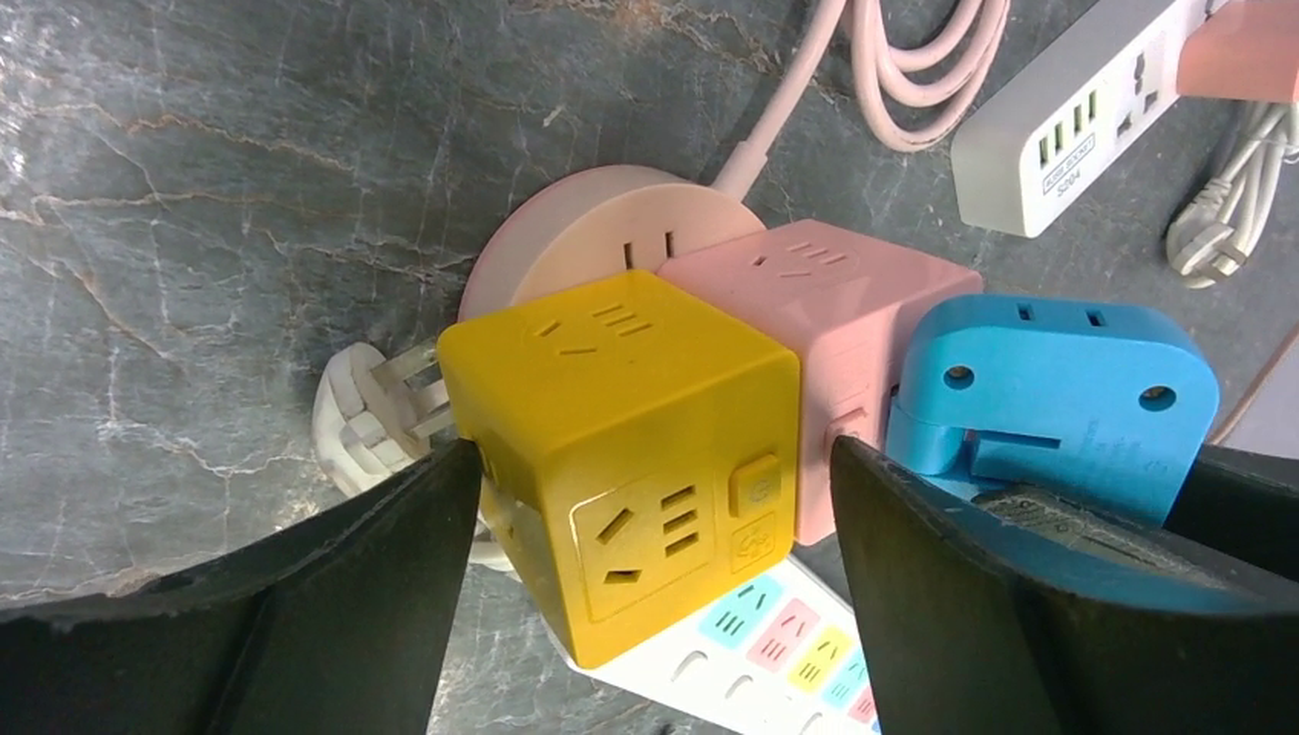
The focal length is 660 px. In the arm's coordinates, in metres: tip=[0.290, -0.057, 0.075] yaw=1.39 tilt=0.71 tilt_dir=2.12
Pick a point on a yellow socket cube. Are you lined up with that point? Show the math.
Yellow socket cube: at (624, 394)
Going straight down, the gripper lands at: (651, 452)
Offset right in the picture ≈ -0.015 m
Offset up in the picture ≈ 0.025 m
Picture right, in the arm's axes = (cos(yaw), sin(yaw)) = (cos(1.39), sin(1.39)) = (0.180, 0.984)
Picture up, in the arm's axes = (-sin(yaw), cos(yaw)) = (-0.984, 0.180)
Move = offset right · picture right + offset up · picture up = -0.015 · (0.180, 0.984) + 0.025 · (-0.984, 0.180) = (-0.027, -0.010) m
Target = tip + move = (0.290, -0.057) + (-0.027, -0.010) = (0.263, -0.067) m
Length of the move = √((-0.027)² + (-0.010)²) = 0.029 m
Lined up (within 0.02 m)? 0.029 ≥ 0.02, so no
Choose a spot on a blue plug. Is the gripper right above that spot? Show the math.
Blue plug: at (1057, 397)
Going straight down, the gripper lands at: (651, 452)
Offset right in the picture ≈ 0.063 m
Offset up in the picture ≈ 0.019 m
Picture right, in the arm's axes = (cos(yaw), sin(yaw)) = (cos(1.39), sin(1.39)) = (0.180, 0.984)
Picture up, in the arm's axes = (-sin(yaw), cos(yaw)) = (-0.984, 0.180)
Move = offset right · picture right + offset up · picture up = 0.063 · (0.180, 0.984) + 0.019 · (-0.984, 0.180) = (-0.007, 0.065) m
Target = tip + move = (0.290, -0.057) + (-0.007, 0.065) = (0.283, 0.008) m
Length of the move = √((-0.007)² + 0.065²) = 0.065 m
Lined up (within 0.02 m)? 0.065 ≥ 0.02, so no
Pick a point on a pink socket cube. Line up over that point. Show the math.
Pink socket cube: at (837, 290)
Going straight down, the gripper lands at: (651, 452)
Offset right in the picture ≈ 0.046 m
Offset up in the picture ≈ 0.032 m
Picture right, in the arm's axes = (cos(yaw), sin(yaw)) = (cos(1.39), sin(1.39)) = (0.180, 0.984)
Picture up, in the arm's axes = (-sin(yaw), cos(yaw)) = (-0.984, 0.180)
Move = offset right · picture right + offset up · picture up = 0.046 · (0.180, 0.984) + 0.032 · (-0.984, 0.180) = (-0.023, 0.051) m
Target = tip + move = (0.290, -0.057) + (-0.023, 0.051) = (0.267, -0.006) m
Length of the move = √((-0.023)² + 0.051²) = 0.056 m
Lined up before the move (within 0.02 m)? 0.056 ≥ 0.02, so no
